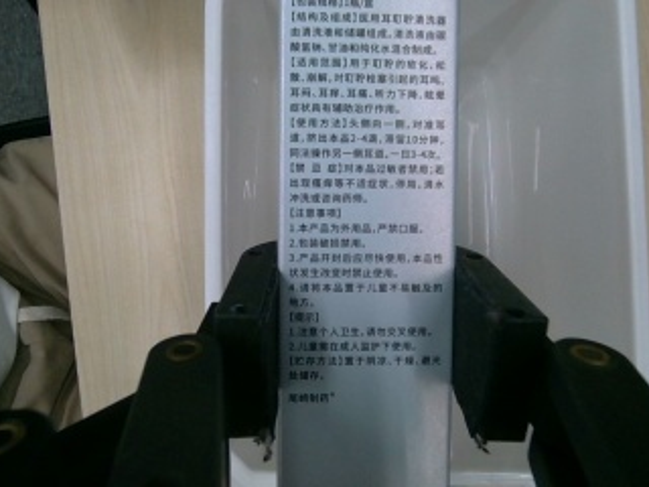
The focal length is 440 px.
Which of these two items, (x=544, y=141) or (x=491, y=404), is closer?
(x=491, y=404)

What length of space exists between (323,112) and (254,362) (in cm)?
5.2

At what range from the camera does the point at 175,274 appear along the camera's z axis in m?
0.31

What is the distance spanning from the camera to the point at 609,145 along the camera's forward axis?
0.603 feet

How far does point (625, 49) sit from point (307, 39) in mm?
154

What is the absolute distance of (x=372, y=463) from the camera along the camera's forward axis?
93 mm

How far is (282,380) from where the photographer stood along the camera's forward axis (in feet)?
0.30

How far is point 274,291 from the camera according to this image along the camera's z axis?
3.45 inches

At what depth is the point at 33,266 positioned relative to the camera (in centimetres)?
38.8

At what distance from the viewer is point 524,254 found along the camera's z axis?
0.31 meters

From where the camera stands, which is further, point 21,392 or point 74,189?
point 21,392

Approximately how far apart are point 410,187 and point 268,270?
34mm

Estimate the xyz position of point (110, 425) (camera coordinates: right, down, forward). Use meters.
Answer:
(-0.033, 0.028, 0.067)

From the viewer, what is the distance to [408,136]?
9.3 centimetres

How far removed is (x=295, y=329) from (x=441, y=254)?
1.35 inches

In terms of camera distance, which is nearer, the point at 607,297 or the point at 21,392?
the point at 607,297

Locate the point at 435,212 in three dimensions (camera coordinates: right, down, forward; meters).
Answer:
(0.023, -0.007, 0.093)
